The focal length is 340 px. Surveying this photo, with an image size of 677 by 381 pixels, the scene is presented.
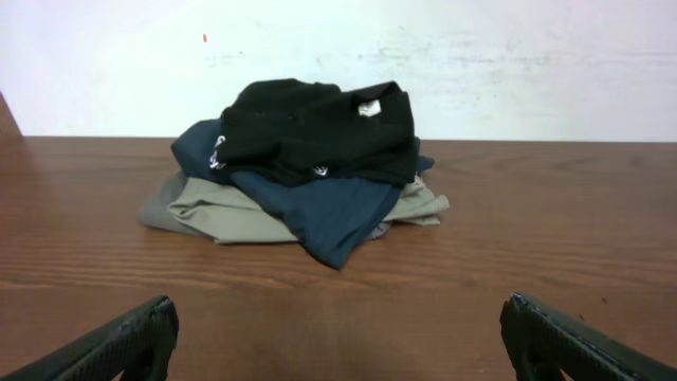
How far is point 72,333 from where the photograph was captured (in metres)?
0.276

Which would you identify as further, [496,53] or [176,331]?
[496,53]

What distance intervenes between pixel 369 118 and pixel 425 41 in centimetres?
21.7

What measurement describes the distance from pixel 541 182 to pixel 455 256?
23.7 cm

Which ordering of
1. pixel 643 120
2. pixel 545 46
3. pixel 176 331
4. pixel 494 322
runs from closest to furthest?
pixel 176 331, pixel 494 322, pixel 545 46, pixel 643 120

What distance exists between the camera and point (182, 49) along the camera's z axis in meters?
0.539

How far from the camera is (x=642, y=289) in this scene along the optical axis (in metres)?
0.325

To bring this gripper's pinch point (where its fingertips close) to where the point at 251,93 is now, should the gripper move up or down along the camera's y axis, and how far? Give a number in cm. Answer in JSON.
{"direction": "up", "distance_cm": 15.8}

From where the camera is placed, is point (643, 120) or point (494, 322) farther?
point (643, 120)

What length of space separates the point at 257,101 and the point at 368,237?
21.8cm

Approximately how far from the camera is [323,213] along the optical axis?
33.4 centimetres

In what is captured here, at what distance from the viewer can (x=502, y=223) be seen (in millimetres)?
412

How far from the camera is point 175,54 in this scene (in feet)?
1.783

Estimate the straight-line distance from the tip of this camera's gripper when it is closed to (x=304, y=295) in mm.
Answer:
229

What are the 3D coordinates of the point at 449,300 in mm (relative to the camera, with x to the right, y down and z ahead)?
(98, 99, 312)

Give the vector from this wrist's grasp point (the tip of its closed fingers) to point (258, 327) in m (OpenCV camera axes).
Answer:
(-0.067, 0.079, 0.189)

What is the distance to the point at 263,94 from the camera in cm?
43.6

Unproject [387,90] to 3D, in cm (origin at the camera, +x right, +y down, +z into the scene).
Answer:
(6.1, -13.2, 45.0)

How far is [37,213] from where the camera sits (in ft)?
1.368

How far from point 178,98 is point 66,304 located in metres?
0.383

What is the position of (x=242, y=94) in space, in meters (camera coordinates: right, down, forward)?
(-0.127, -0.124, 0.442)

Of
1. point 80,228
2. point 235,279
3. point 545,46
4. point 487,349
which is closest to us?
point 487,349

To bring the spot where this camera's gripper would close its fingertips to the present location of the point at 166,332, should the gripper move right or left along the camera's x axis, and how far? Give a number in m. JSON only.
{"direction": "left", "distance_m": 0.045}

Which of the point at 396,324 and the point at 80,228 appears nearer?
the point at 396,324

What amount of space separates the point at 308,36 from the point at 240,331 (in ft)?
1.422

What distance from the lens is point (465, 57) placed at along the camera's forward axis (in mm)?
546

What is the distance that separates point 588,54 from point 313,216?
531 mm
